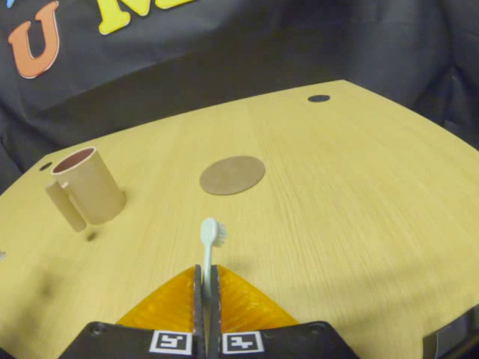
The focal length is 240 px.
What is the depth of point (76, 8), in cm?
53.3
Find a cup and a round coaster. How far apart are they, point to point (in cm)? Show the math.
Cup: at (89, 185), depth ≈ 28.1 cm
Round coaster: at (231, 175), depth ≈ 33.7 cm
Offset across the image ≈ 18.8 cm
Depth offset = 33.7 - 28.1 = 5.6 cm
Distance = √(offset across the image² + depth offset²) = √(18.8² + 5.6²) = 19.6 cm
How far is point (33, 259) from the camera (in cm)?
26.8
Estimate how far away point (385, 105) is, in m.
0.399
